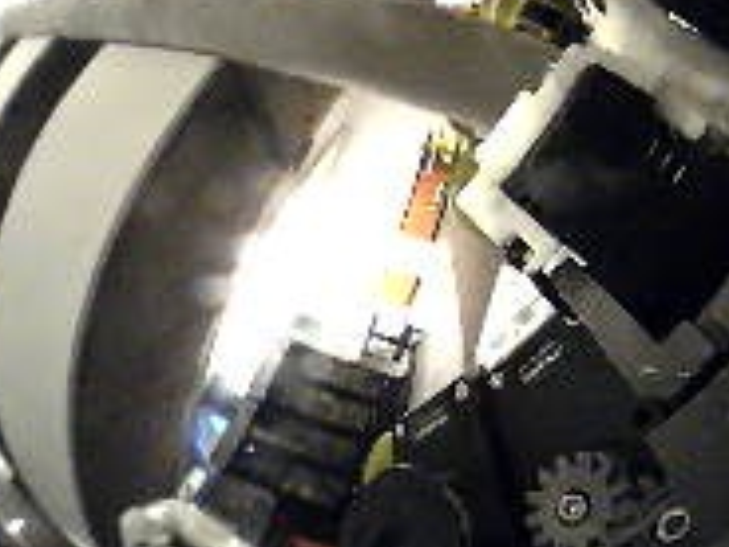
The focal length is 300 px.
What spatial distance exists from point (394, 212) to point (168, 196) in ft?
12.932

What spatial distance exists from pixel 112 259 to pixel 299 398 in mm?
2944

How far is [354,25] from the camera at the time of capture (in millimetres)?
1224

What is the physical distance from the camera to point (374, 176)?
16.899ft

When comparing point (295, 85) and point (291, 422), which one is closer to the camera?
point (295, 85)

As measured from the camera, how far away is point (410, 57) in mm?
1269

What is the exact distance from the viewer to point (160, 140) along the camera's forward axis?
1.421m

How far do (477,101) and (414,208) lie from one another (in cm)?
389.9

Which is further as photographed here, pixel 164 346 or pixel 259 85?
pixel 164 346

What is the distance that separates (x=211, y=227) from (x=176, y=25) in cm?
157.5

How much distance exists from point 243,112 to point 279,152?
73.3 cm

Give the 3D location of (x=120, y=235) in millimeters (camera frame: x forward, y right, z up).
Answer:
(1454, -1397, 128)

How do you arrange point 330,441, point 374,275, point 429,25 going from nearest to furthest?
point 429,25 → point 330,441 → point 374,275

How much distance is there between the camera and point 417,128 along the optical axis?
16.982 feet

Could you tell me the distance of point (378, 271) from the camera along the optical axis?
5.095 m

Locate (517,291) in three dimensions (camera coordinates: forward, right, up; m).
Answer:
(0.572, 0.301, -0.047)

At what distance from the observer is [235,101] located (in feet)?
5.941

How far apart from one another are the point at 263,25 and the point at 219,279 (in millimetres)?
2296

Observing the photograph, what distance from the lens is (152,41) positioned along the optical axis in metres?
1.466

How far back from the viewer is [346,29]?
4.081 ft

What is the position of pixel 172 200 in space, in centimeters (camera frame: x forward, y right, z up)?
(174.7, -126.5, 41.2)

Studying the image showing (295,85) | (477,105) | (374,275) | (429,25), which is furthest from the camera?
(374,275)
